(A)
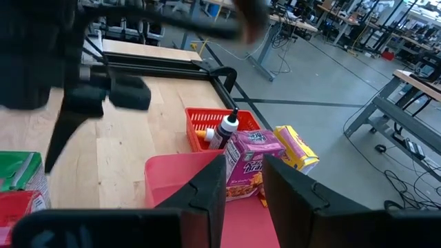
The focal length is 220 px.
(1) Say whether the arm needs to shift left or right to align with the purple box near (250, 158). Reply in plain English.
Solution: To center on the purple box near (250, 158), the arm must translate right.
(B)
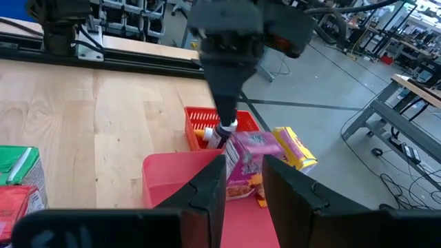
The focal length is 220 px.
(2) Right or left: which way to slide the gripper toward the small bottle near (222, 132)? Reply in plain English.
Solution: With respect to the fingers, the small bottle near (222, 132) is located on the left.
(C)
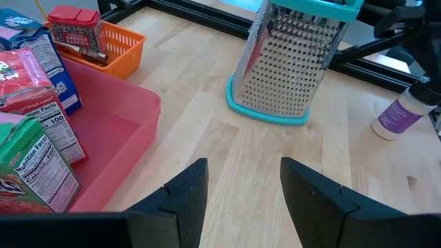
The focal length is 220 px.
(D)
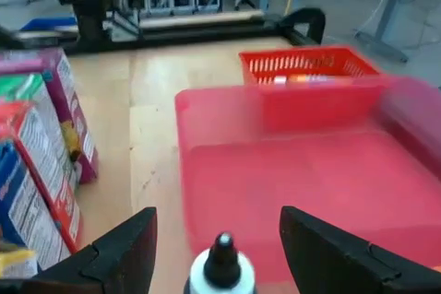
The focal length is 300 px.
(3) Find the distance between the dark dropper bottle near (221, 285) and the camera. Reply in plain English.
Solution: Relative to the camera, the dark dropper bottle near (221, 285) sits at a depth of 11.7 centimeters.
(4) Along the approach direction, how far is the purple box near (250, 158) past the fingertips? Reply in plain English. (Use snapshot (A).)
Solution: In the gripper's forward direction, the gap from the tips to the purple box near (250, 158) measures 17.2 centimeters.
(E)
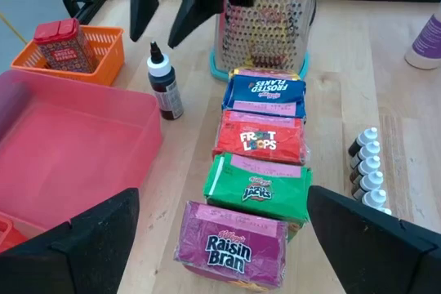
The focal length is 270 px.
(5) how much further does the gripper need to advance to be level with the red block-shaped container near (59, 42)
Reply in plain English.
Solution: The axial distance from the jaws to the red block-shaped container near (59, 42) is 32.8 centimeters.
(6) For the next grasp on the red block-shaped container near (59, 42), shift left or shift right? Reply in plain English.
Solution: To grasp the red block-shaped container near (59, 42), the jaws have to slide left.
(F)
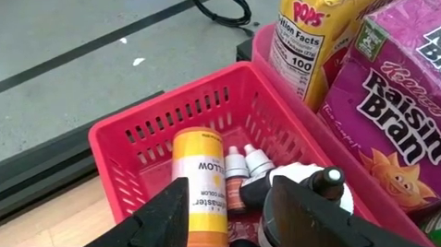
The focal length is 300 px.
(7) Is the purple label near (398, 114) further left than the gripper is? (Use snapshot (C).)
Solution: nope
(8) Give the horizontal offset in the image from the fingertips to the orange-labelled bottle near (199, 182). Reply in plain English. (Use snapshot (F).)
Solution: Laterally, the orange-labelled bottle near (199, 182) lies away from the gripper tips by 1.2 centimeters left.
